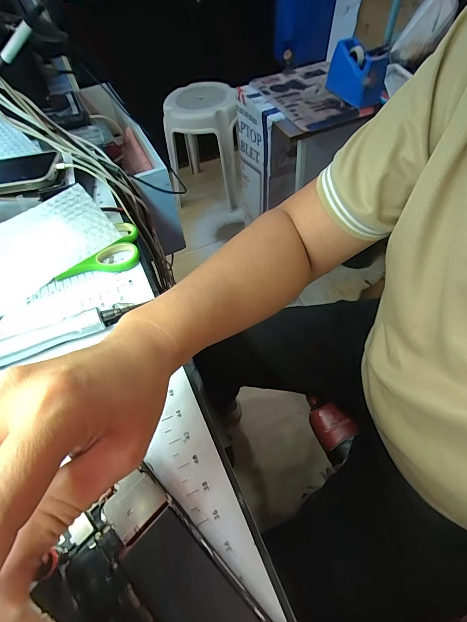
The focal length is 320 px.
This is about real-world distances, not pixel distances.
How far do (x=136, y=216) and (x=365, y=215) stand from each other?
376 mm

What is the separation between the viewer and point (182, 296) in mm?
234

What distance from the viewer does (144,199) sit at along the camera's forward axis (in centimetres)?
52.3

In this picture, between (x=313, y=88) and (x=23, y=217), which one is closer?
(x=23, y=217)

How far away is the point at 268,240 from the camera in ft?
0.959

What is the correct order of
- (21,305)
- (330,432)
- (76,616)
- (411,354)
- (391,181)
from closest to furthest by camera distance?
(76,616) < (391,181) < (411,354) < (21,305) < (330,432)

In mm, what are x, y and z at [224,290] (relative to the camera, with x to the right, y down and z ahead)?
(-7, -16, 252)

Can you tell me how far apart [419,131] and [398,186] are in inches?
1.55

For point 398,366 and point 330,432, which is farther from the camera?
point 330,432

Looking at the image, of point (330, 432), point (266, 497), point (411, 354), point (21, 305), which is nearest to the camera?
point (411, 354)

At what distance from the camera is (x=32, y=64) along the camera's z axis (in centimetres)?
52.9

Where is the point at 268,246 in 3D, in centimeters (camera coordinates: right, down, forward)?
(3.1, -5.7, 28.9)

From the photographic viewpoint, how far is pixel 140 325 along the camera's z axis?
0.207 metres

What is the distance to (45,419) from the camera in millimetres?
120

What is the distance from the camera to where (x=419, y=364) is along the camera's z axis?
29.6 cm

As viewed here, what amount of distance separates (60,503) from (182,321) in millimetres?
115

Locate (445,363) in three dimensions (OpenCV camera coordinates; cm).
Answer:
(17.2, 4.3, 26.3)

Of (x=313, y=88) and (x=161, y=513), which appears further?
(x=313, y=88)

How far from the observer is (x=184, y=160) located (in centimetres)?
168.8

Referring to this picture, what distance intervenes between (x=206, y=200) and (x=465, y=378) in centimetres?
160.0

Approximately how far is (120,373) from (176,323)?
6.3 cm

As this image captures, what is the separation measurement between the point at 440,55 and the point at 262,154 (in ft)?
2.146

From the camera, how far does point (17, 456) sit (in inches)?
4.31
